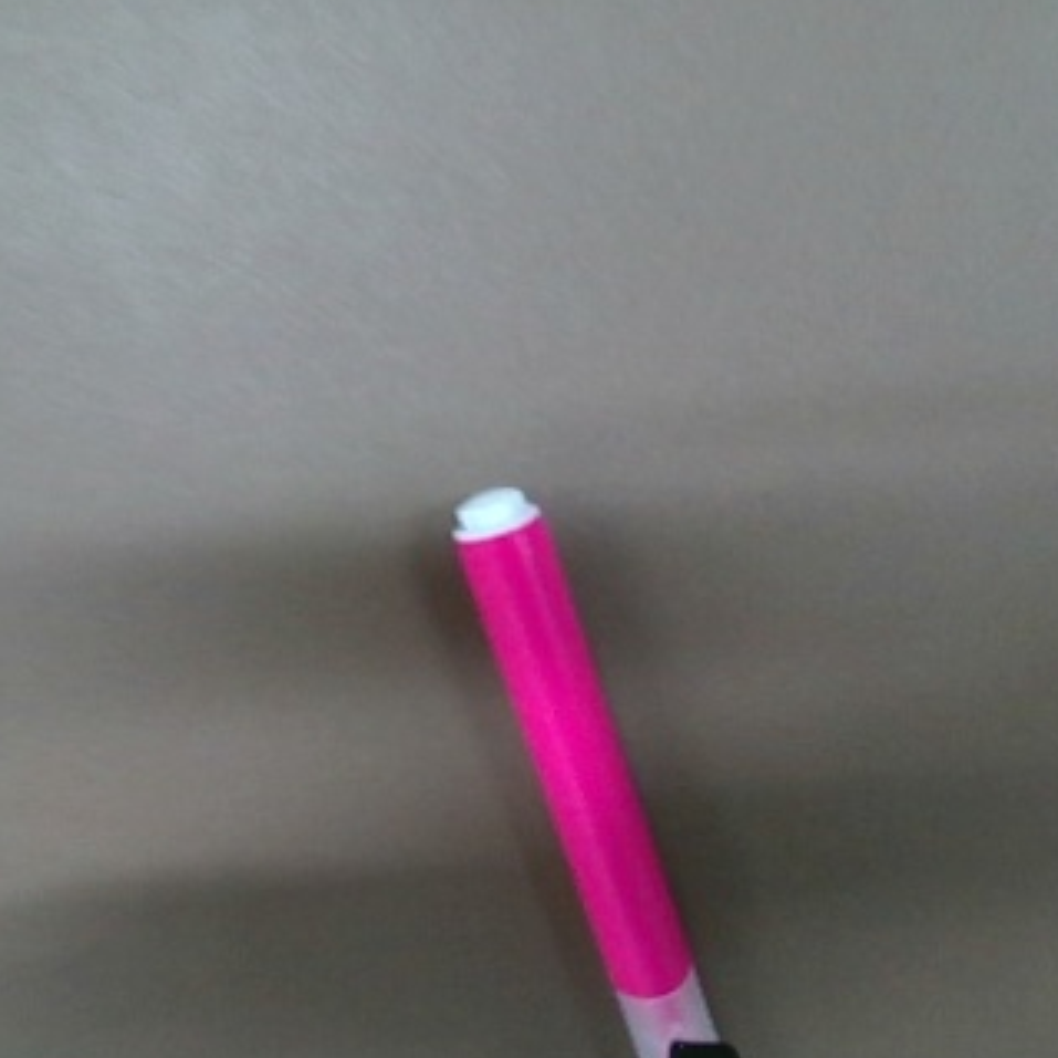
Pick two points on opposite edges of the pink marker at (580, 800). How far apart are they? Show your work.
True size ≈ 1.6 cm
Edge pixels: (549, 812), (633, 782)
Size in the image = √((633 - 549)² + (812 - 782)²) = 89 px
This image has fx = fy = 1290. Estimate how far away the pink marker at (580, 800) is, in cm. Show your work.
Depth = focal length · true size / size in the image = 1290 · 1.6 / 89 = 23.2 cm
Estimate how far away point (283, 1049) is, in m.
0.248
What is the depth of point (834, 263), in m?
0.221
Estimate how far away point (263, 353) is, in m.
0.220
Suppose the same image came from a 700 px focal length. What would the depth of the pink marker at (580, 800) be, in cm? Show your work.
Depth = focal length · true size / size in the image = 700 · 1.6 / 89 = 12.6 cm
